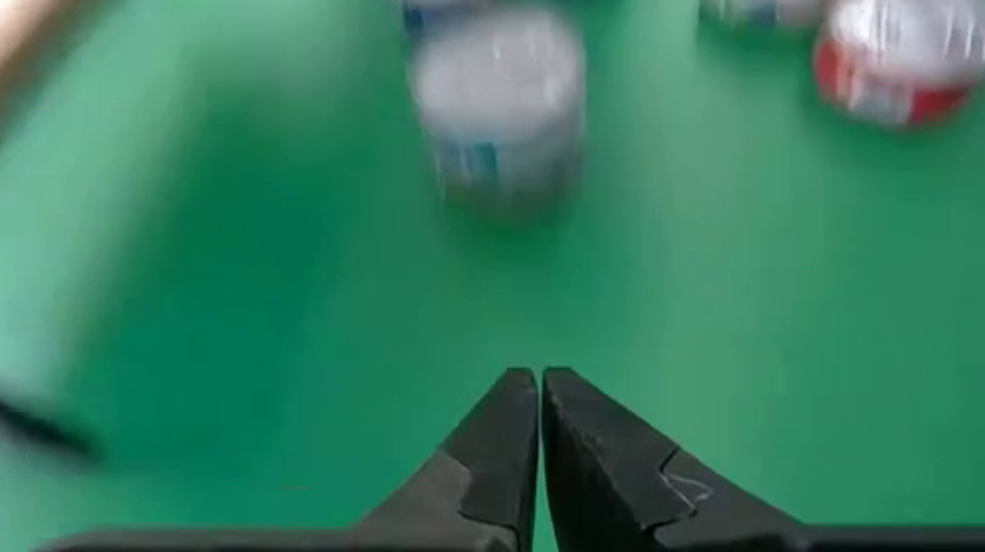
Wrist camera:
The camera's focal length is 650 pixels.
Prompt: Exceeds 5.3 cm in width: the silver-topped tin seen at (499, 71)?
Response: yes

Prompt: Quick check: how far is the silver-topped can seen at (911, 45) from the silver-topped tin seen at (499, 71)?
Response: roughly 22.0 cm

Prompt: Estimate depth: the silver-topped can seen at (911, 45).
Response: roughly 33.6 cm

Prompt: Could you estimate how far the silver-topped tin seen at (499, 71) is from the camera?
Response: roughly 31.2 cm

